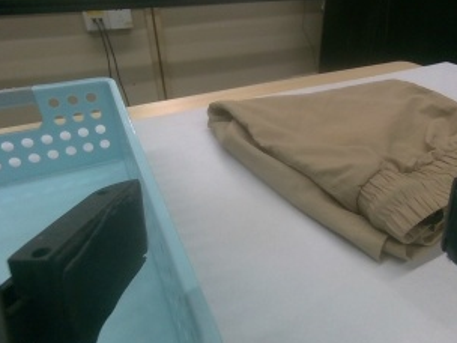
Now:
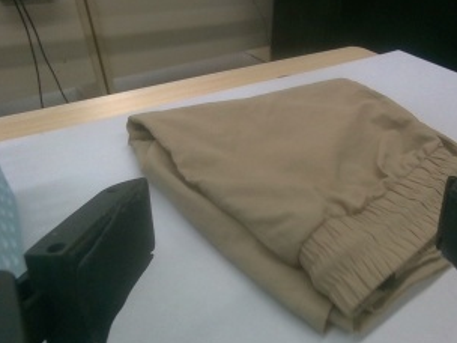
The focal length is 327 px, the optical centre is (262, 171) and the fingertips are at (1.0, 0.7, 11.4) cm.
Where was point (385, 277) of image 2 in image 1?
[434, 210]
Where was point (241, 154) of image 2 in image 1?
[304, 132]
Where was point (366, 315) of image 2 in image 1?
[417, 247]
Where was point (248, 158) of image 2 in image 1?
[310, 135]
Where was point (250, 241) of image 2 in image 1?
[315, 190]
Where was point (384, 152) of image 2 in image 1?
[432, 133]
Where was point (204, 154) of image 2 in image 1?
[273, 130]
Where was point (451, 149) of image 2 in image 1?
out of view
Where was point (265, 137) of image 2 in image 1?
[324, 122]
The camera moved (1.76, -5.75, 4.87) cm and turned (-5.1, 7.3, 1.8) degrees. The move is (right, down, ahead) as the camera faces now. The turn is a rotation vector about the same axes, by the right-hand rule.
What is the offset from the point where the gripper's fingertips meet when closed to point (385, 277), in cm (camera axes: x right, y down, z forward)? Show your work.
Match in image 1: (434, 210)
Lens distortion: small
With the camera's turn undone = (434, 210) rotated by (5.1, -7.3, -1.8) degrees = (384, 175)
Parallax in y = 175 - 277 = -102 px
Pixels from centre = 175 - 171 = 4 px
Depth = (focal length × move down - pixels from centre × move ahead) / parallax = (327 × (-5.75) - 4 × 4.87) / (-102) = (-1880.25 - 19.48) / (-102) = -1899.73 / (-102) = 18.6 cm
Right of the camera = (x - centre x) × depth / focal length = (385 - 262) × 18.6 / 327 = 7.0 cm
Down from the camera = (y - centre y) × depth / focal length = (277 - 171) × 18.6 / 327 = 6.0 cm
Offset = (right, down, depth) - fingertips = (7.0, 6.0, 18.6) - (1.0, 0.7, 11.4) = (6.0, 5.3, 7.2) cm
Is that point where the fingertips would close? no
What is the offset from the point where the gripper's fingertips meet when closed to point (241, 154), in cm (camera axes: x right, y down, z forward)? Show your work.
Match in image 1: (304, 132)
Lens distortion: small
With the camera's turn undone = (304, 132) rotated by (5.1, -7.3, -1.8) degrees = (261, 102)
Parallax in y = 102 - 154 = -52 px
Pixels from centre = 102 - 171 = -69 px
Depth = (focal length × move down - pixels from centre × move ahead) / parallax = (327 × (-5.75) - (-69) × 4.87) / (-52) = (-1880.25 - (-336.03)) / (-52) = -1544.22 / (-52) = 29.7 cm
Right of the camera = (x - centre x) × depth / focal length = (241 - 262) × 29.7 / 327 = -1.9 cm
Down from the camera = (y - centre y) × depth / focal length = (154 - 171) × 29.7 / 327 = -1.5 cm
Offset = (right, down, depth) - fingertips = (-1.9, -1.5, 29.7) - (1.0, 0.7, 11.4) = (-2.9, -2.2, 18.3) cm
Is that point where the fingertips would close? no
